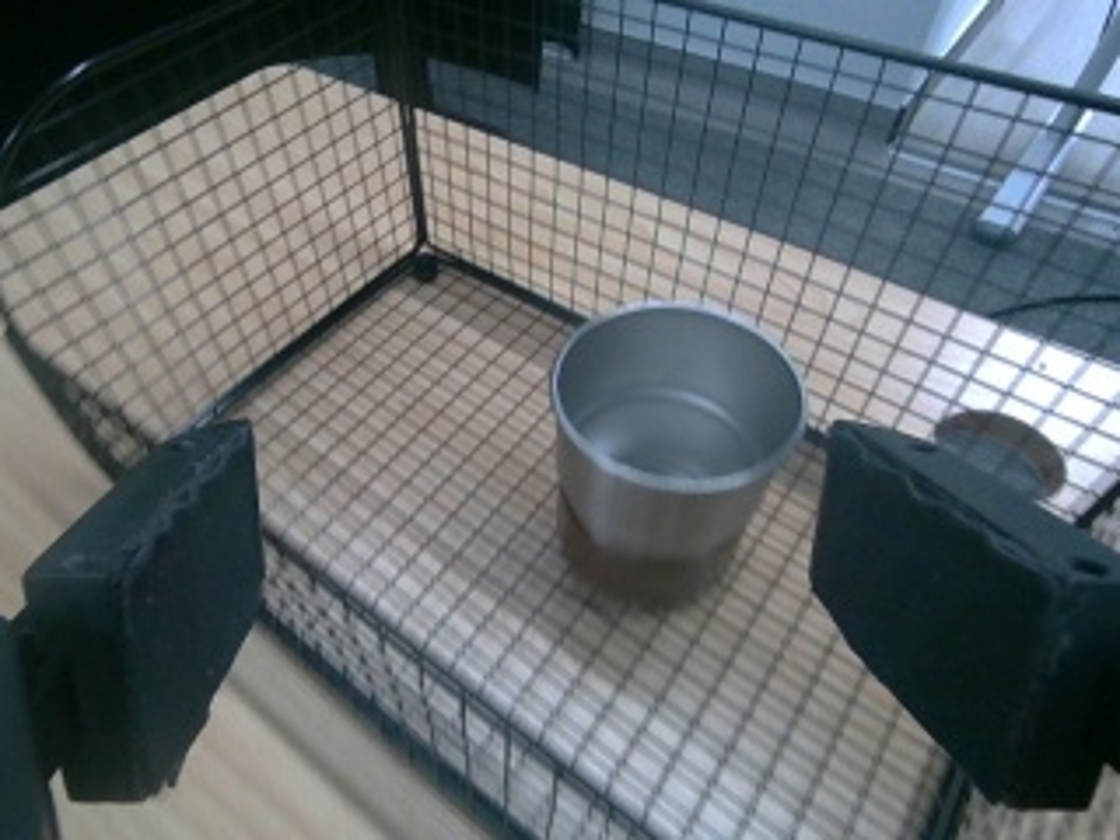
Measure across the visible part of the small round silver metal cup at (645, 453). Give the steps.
Actual span ≈ 10.3 cm
Edge pixels: (579, 568), (725, 317)
Apparent span = √((725 − 579)² + (568 − 317)²) = 290 px
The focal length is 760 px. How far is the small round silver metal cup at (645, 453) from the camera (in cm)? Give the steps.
Depth = focal length × actual span ÷ apparent span = 760 × 10.3 ÷ 290 = 27.0 cm
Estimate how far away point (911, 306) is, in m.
0.380
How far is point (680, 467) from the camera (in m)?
0.291
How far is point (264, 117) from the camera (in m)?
0.545
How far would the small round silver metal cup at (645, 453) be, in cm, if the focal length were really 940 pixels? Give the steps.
Depth = focal length × actual span ÷ apparent span = 940 × 10.3 ÷ 290 = 33.4 cm
